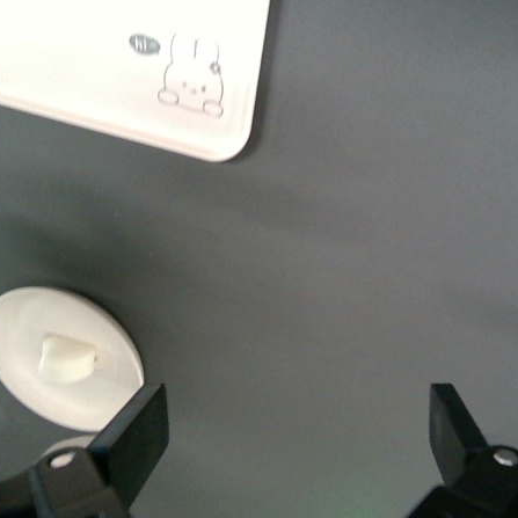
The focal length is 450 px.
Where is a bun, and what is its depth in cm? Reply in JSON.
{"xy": [66, 358], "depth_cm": 50.0}
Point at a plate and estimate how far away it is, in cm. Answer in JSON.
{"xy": [15, 333], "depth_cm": 52.6}
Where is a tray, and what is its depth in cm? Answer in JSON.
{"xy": [108, 44], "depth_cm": 37.6}
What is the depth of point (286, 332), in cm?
46.5
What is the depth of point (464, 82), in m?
0.340
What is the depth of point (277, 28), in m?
0.348
